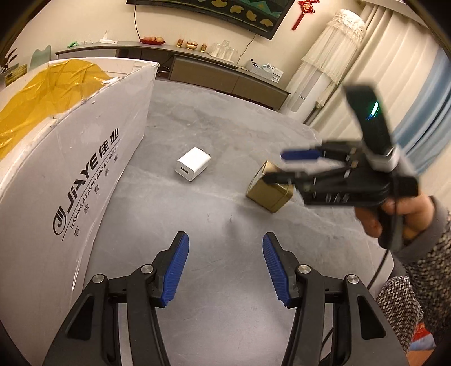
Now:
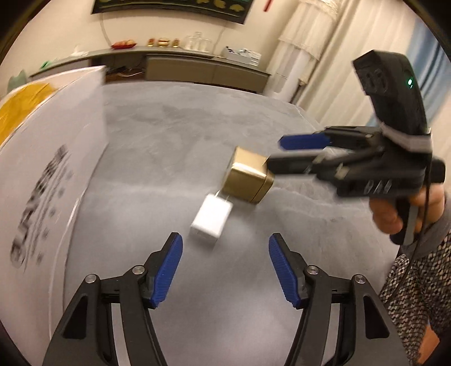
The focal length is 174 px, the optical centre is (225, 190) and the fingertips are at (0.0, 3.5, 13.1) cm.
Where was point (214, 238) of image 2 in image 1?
[235, 240]
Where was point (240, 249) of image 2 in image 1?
[255, 253]
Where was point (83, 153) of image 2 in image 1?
[128, 140]
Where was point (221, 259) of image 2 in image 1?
[237, 261]
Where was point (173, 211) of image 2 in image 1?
[205, 210]
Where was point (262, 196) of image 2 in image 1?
[279, 207]
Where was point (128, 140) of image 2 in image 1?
[163, 137]
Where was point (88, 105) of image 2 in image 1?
[142, 96]
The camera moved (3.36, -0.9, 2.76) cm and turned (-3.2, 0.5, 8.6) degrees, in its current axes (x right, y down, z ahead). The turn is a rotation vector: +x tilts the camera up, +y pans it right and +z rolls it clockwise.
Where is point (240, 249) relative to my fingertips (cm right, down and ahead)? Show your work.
In image 1: (255, 253)
Lens distortion: too large to triangulate
Estimated depth ≈ 17.8 cm
Right of the camera ≈ 1.6 cm
Down from the camera ≈ 6.4 cm
Offset = (right, down, depth) − fingertips = (1.6, 6.4, 17.8) − (0.0, 3.5, 13.1) = (1.6, 2.9, 4.7) cm
Between the fingers? no
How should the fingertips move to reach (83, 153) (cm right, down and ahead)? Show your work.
In image 1: (128, 140)
Lens distortion: too large to triangulate
Estimated depth ≈ 13.7 cm
Right of the camera ≈ -15.3 cm
Down from the camera ≈ -4.0 cm
Offset = (right, down, depth) − fingertips = (-15.3, -4.0, 13.7) − (0.0, 3.5, 13.1) = (-15.3, -7.5, 0.6) cm
Between the fingers? no
